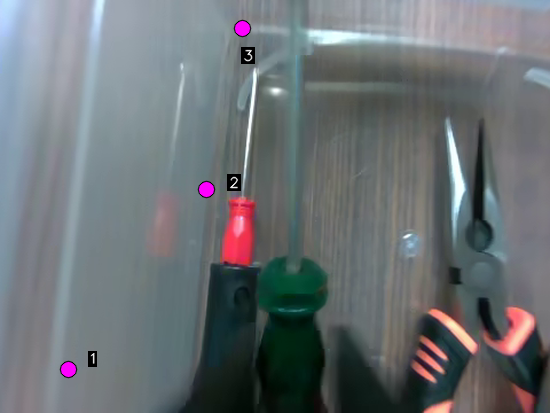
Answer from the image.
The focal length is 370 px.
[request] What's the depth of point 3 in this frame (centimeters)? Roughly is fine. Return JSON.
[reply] {"result_cm": 15}
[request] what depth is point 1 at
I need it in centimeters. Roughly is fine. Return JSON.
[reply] {"result_cm": 15}
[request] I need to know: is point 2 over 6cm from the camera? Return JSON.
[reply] {"result": true}
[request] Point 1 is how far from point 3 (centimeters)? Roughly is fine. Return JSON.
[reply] {"result_cm": 15}
